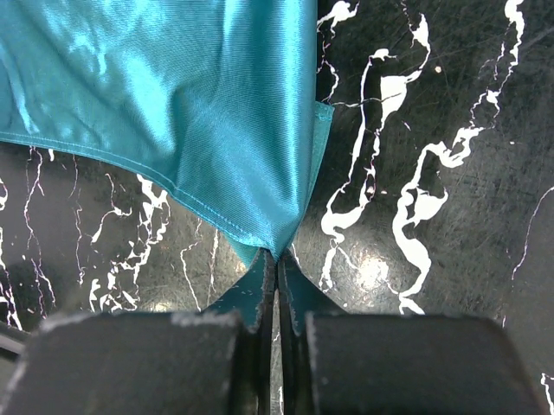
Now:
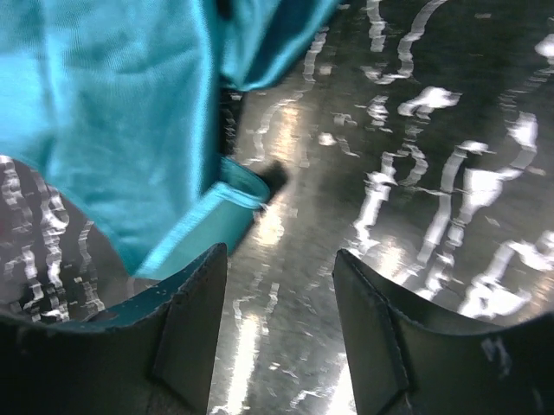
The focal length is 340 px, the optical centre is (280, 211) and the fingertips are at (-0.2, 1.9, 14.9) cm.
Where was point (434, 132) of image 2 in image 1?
[344, 45]
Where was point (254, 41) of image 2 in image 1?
out of view
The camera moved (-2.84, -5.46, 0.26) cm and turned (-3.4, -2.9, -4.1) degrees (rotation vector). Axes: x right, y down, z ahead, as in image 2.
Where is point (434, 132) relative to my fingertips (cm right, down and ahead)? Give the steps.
In image 1: (344, 45)
Lens distortion: small
With the camera's turn undone = (344, 45) rotated by (3.4, 2.9, 4.1) degrees = (377, 23)
Shift in y = 23 - 132 = -109 px
Pixels from centre = 23 - 211 = -188 px
Depth = (focal length × move down - pixels from centre × move ahead) / shift = (340 × (-5.46) - (-188) × 0.26) / (-109) = (-1856.4 - (-48.88)) / (-109) = -1807.52 / (-109) = 16.6 cm
Right of the camera = (x - centre x) × depth / focal length = (434 - 280) × 16.6 / 340 = 7.5 cm
Down from the camera = (y - centre y) × depth / focal length = (132 - 211) × 16.6 / 340 = -3.9 cm
Offset = (right, down, depth) - fingertips = (7.5, -3.9, 16.6) - (-0.2, 1.9, 14.9) = (7.7, -5.8, 1.7) cm
Is that point where the fingertips would close? no
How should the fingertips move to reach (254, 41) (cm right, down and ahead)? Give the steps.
In image 1: out of view, so can't triangulate
Depth by eye ≈ 17.1 cm
Right of the camera = (x - centre x) × depth / focal length = (254 - 280) × 17.1 / 340 = -1.3 cm
Down from the camera = (y - centre y) × depth / focal length = (41 - 211) × 17.1 / 340 = -8.6 cm
Offset = (right, down, depth) - fingertips = (-1.3, -8.6, 17.1) - (-0.2, 1.9, 14.9) = (-1.1, -10.5, 2.2) cm
Is that point where the fingertips would close? no
